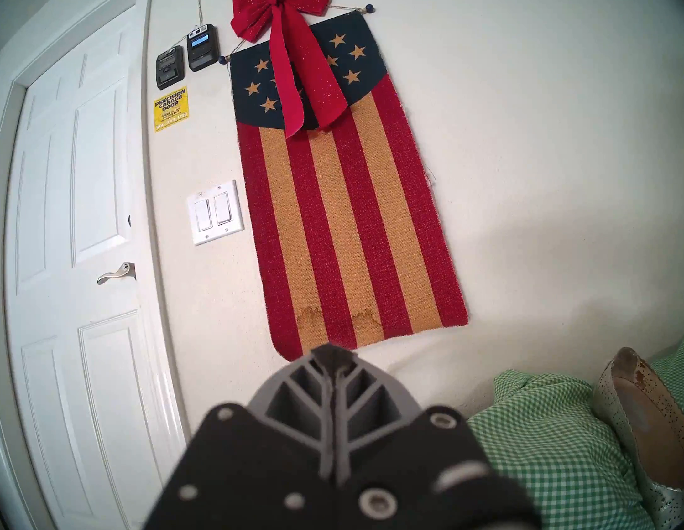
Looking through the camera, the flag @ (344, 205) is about 57.3 cm away.
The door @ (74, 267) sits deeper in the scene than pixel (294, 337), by 24.6 cm.
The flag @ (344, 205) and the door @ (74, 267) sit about 82.0 cm from each other.
